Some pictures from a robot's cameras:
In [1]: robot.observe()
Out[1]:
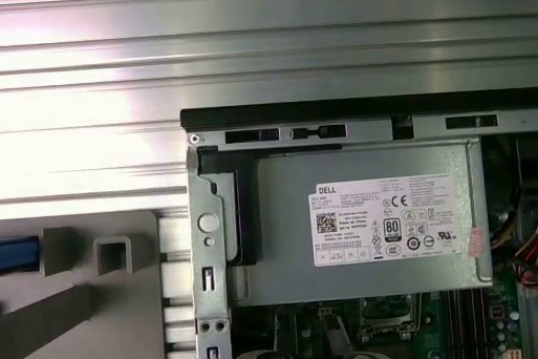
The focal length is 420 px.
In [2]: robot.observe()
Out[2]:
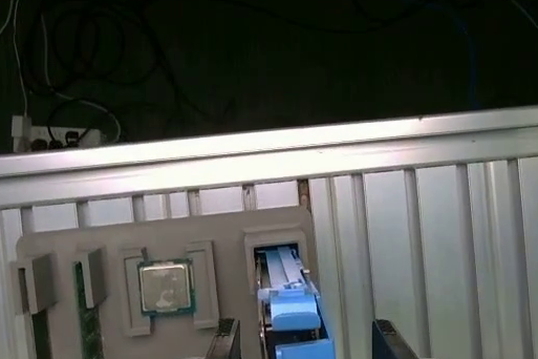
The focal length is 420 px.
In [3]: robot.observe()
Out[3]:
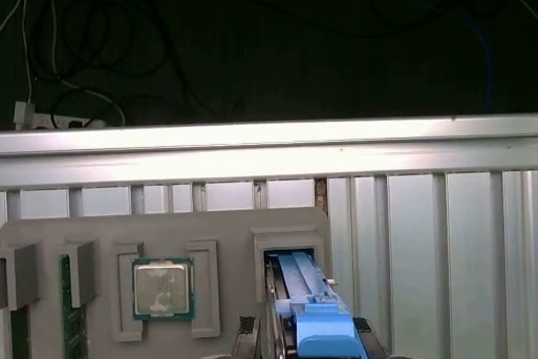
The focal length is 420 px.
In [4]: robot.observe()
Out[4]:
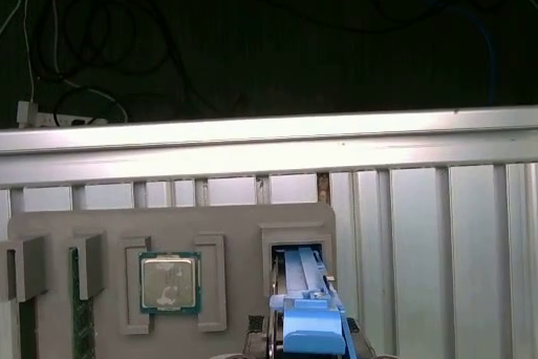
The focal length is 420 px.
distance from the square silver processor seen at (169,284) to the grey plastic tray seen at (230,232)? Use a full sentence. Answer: Measured point to point, the square silver processor seen at (169,284) and the grey plastic tray seen at (230,232) are 48 millimetres apart.
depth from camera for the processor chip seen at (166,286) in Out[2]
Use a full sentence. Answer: Along the camera's viewing axis, the processor chip seen at (166,286) in Out[2] is 277 millimetres out.
